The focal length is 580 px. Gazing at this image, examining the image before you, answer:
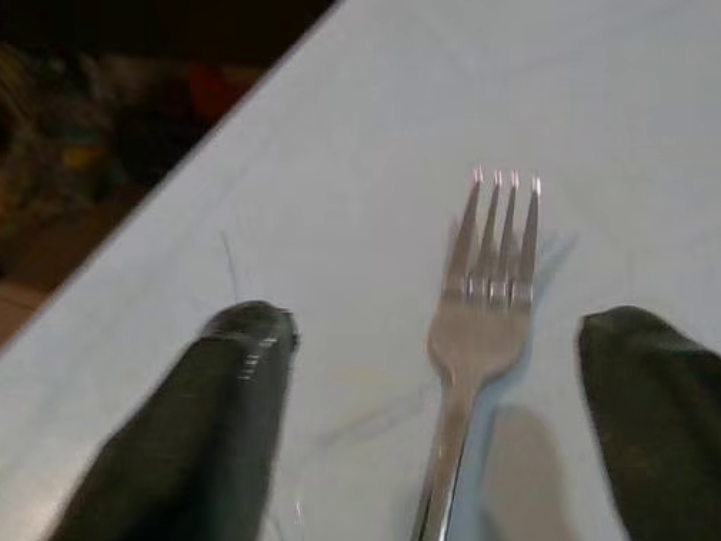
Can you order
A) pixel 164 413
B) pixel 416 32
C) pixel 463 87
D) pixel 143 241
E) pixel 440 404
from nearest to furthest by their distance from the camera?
pixel 164 413, pixel 440 404, pixel 143 241, pixel 463 87, pixel 416 32

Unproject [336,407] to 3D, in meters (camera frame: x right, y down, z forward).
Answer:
(-0.006, 0.034, 0.143)

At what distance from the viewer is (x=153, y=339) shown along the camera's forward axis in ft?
0.540

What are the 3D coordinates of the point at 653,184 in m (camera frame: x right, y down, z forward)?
(0.095, -0.028, 0.185)

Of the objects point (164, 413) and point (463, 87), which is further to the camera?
point (463, 87)

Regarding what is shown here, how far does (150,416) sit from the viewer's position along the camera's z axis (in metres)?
0.067

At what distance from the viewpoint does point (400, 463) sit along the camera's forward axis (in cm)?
13.1

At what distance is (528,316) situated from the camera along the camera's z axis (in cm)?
15.4

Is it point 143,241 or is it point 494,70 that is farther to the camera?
point 494,70

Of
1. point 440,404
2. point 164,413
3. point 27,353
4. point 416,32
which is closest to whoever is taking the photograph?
point 164,413

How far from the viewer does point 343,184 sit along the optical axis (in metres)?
0.202

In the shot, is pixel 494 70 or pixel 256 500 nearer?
pixel 256 500

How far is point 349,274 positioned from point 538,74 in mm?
128

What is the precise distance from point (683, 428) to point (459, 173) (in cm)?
14.0

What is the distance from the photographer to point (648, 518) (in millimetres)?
74

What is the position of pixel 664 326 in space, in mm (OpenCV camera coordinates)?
(47, 9, 89)

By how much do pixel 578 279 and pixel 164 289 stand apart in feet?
0.402

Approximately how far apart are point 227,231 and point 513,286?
0.307 ft

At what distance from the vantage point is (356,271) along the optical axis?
0.173 meters

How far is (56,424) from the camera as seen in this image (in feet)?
0.488

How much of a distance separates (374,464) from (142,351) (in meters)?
0.074

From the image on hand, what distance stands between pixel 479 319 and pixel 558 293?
0.96 inches

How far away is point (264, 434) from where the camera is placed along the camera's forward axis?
81 mm
